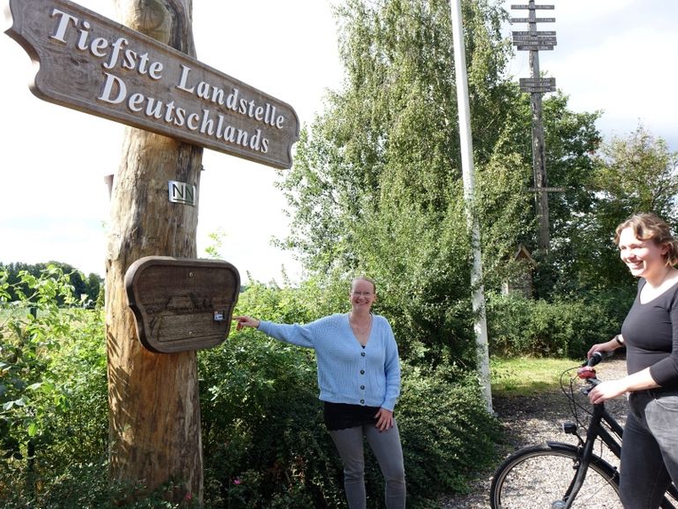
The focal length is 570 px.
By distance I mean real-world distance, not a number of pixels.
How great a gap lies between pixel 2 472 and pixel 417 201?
21.3 ft

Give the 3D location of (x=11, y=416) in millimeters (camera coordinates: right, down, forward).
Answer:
(-1774, 880, 3062)

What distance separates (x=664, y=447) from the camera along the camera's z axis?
2561 millimetres

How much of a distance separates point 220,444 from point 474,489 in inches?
90.5

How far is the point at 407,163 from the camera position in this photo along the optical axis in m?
16.2

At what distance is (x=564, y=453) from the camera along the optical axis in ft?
11.0

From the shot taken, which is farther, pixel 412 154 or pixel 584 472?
pixel 412 154

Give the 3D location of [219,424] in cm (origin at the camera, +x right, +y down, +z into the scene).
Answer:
(-88, 124, 413)

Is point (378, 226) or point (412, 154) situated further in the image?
point (412, 154)

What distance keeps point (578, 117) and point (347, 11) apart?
1780 cm

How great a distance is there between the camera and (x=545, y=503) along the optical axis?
3881 mm

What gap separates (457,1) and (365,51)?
33.7 ft

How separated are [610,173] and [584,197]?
817 cm

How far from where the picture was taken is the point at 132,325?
2980 millimetres

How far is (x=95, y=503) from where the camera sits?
2.74 metres

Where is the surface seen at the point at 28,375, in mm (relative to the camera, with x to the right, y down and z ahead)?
(-1862, 723, 3390)

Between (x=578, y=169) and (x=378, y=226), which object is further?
(x=578, y=169)

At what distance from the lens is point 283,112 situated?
3668mm

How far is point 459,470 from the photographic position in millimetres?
5037

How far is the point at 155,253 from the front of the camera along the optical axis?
3016 millimetres

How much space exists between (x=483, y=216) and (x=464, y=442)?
3289 millimetres

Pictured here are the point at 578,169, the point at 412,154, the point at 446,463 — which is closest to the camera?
the point at 446,463

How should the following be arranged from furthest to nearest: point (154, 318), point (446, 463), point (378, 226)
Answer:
1. point (378, 226)
2. point (446, 463)
3. point (154, 318)
